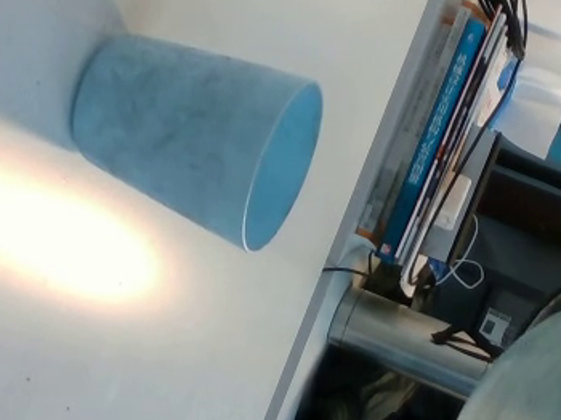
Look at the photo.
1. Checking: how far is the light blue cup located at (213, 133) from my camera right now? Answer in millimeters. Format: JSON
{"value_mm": 395}
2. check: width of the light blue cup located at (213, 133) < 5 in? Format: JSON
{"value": true}
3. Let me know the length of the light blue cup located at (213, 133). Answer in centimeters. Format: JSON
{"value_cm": 10.8}
